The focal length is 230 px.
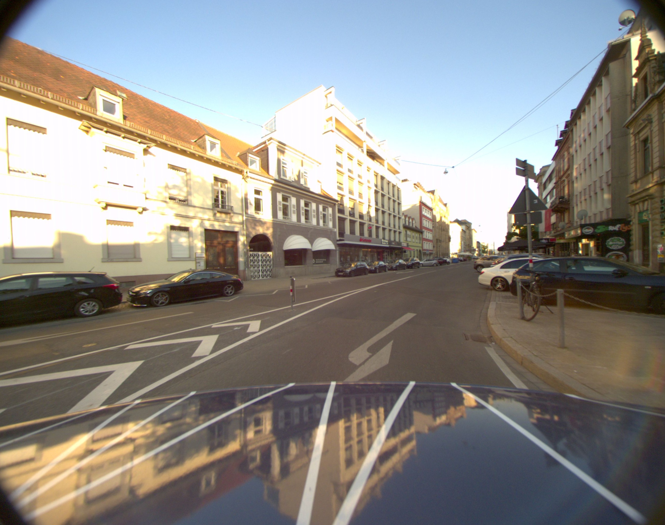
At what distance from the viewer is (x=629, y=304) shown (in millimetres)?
5451

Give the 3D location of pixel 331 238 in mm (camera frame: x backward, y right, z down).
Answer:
(-26741, -261, -3035)

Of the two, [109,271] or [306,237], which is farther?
[306,237]

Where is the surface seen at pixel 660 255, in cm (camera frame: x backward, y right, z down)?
(-1276, 1785, -52)

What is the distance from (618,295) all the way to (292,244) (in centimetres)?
1848

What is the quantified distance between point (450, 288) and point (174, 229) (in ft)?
52.7

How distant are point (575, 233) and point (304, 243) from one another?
2258cm

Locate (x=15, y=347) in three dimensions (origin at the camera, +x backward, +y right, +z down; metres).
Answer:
(-5.18, -7.08, 1.83)

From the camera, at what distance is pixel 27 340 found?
5.67 m

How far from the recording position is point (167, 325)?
671cm

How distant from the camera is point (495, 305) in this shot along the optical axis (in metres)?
7.71

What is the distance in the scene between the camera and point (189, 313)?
27.1 feet

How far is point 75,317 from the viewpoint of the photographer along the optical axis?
807 centimetres

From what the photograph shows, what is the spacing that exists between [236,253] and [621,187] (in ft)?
92.5

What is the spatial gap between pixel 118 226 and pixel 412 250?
40996 mm

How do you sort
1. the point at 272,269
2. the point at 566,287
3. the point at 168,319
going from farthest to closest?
the point at 272,269
the point at 168,319
the point at 566,287

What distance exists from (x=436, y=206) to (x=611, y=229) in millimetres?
57785

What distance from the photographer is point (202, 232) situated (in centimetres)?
1494

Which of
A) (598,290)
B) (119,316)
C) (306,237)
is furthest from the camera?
(306,237)

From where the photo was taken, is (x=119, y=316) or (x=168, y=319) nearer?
(x=168, y=319)

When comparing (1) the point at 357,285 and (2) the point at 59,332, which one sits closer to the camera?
(2) the point at 59,332

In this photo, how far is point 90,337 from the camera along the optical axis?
572 cm

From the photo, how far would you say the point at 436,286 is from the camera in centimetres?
1317
